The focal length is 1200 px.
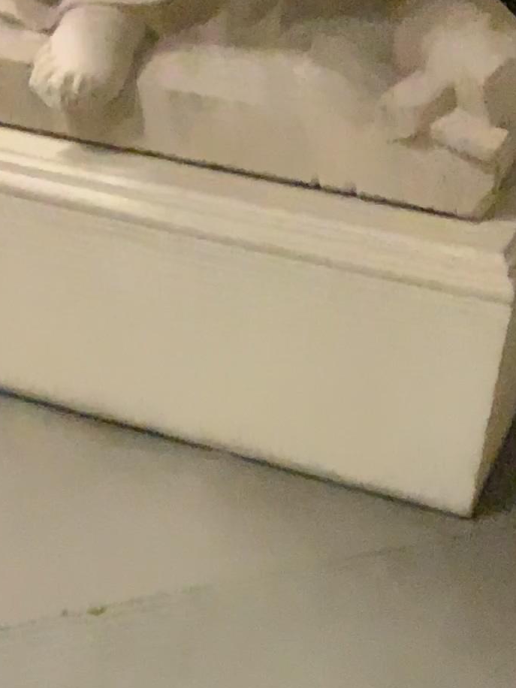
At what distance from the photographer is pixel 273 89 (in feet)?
7.01

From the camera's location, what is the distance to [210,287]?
2172mm

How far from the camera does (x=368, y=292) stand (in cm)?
206

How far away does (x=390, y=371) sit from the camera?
82.4 inches

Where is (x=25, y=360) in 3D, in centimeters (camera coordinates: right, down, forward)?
(-46, 3, 239)

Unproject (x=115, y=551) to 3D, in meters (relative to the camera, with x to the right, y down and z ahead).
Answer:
(-0.24, 0.34, 1.97)

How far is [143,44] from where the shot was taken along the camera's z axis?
87.3 inches

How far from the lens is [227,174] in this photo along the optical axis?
2.20 m

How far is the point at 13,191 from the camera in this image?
7.32ft

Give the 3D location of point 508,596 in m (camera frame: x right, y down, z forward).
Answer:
(0.41, 0.41, 1.94)

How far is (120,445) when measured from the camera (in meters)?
2.30

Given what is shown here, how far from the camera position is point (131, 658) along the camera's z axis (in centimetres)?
173
